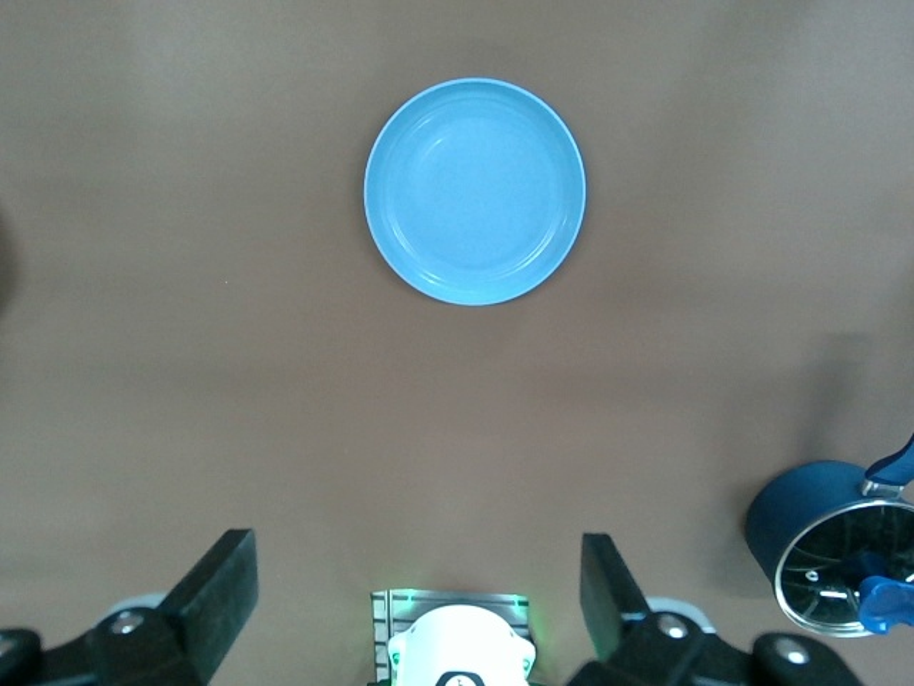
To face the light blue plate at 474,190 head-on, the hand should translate 0.027 m to the right and 0.161 m up.
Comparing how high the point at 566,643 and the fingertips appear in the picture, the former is lower.
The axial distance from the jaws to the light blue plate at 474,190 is 0.370 m.
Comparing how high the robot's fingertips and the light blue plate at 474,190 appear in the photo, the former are lower.
